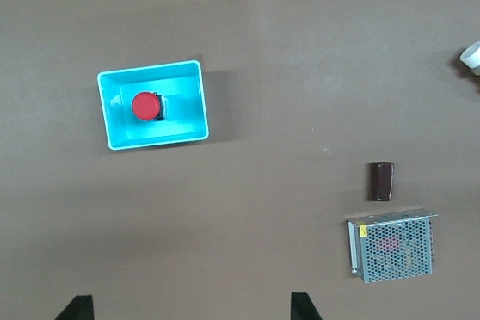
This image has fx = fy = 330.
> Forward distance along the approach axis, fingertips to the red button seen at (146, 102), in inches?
Roughly 11.9 inches.
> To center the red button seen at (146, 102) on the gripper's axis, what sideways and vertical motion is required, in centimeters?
Left: 8.3 centimeters, up: 13.5 centimeters.
